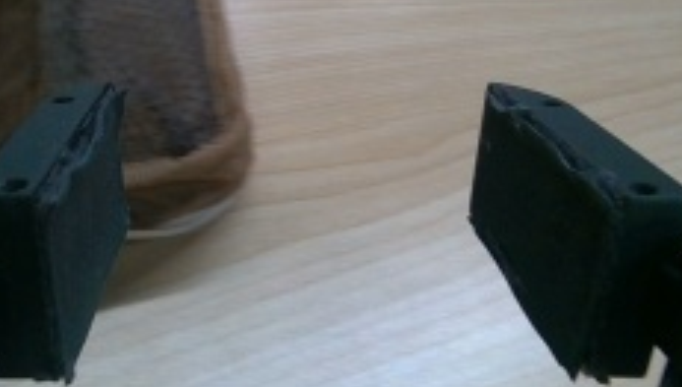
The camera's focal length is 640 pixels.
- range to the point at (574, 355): 8.7 cm.
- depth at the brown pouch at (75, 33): 17.2 cm.
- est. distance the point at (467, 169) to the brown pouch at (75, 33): 14.7 cm.
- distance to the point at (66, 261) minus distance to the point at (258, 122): -16.1 cm.
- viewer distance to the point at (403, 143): 24.7 cm.
